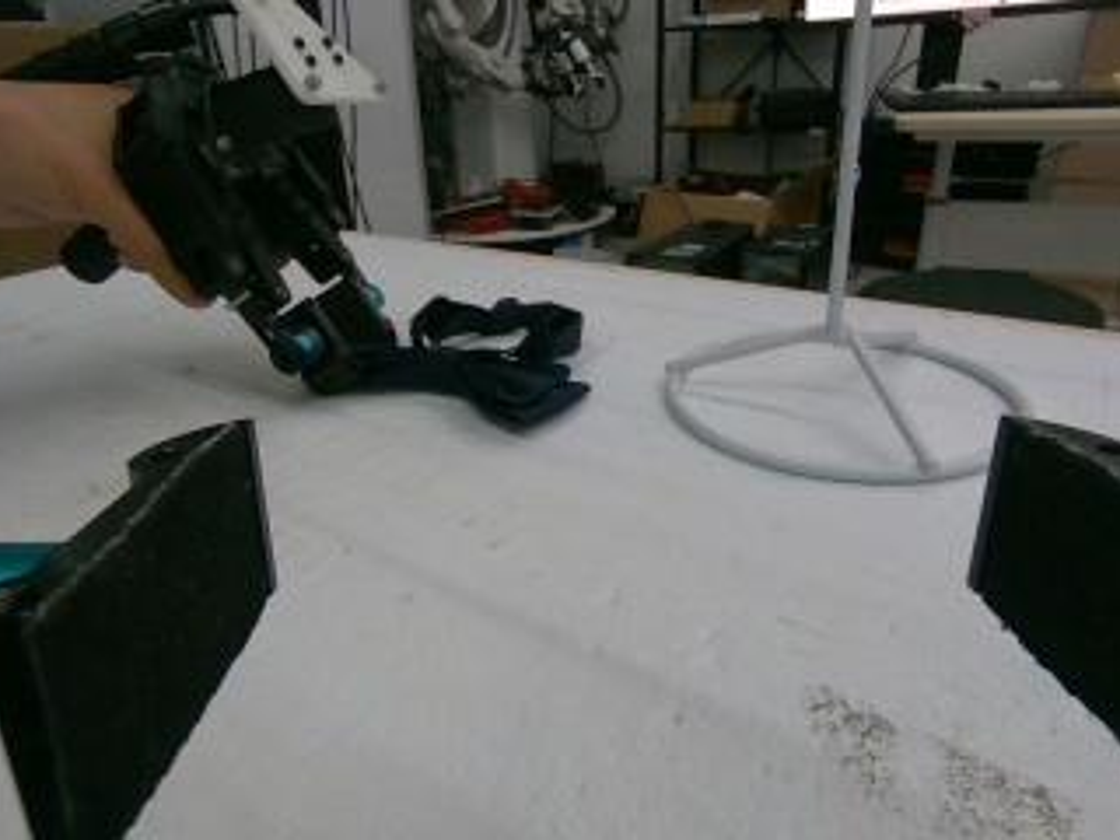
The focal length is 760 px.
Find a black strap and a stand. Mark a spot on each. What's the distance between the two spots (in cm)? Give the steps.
Black strap: at (516, 383), depth ≈ 30.6 cm
Stand: at (834, 334), depth ≈ 30.1 cm
Offset in the image plane ≈ 12.8 cm
Depth offset = 30.6 − 30.1 = 0.5 cm
Straight-line distance = √(offset in the image plane² + depth offset²) = √(12.8² + 0.5²) = 12.8 cm
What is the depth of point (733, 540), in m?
0.22
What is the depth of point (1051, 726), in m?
0.16
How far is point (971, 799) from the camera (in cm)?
14.6
